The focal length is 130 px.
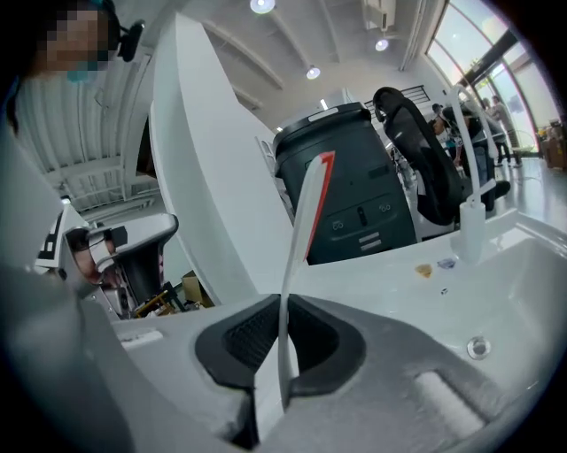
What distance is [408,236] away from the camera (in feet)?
1.713

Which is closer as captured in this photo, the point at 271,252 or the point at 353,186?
the point at 271,252

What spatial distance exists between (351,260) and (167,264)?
3.953 m

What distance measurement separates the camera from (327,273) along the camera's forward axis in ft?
1.145

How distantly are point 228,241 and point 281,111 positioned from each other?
20.710 ft

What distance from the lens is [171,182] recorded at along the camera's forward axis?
28.1 cm

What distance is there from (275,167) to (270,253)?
51.2cm

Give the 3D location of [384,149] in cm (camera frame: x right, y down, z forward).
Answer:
(44.3, -34.7, 47.8)

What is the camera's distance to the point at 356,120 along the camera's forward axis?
1.509 ft

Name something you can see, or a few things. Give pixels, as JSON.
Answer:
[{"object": "squeegee", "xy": [303, 218]}, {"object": "faucet", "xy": [469, 222]}]

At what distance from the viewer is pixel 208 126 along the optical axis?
240 mm

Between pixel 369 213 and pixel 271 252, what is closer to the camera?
pixel 271 252

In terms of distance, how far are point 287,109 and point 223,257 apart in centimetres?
630.1

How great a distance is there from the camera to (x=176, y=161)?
243 mm

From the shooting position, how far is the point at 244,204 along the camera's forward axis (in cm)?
28.5

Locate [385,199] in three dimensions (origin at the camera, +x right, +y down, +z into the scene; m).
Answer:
(0.440, -0.119, 0.506)

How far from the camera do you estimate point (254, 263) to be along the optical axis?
26.3 cm
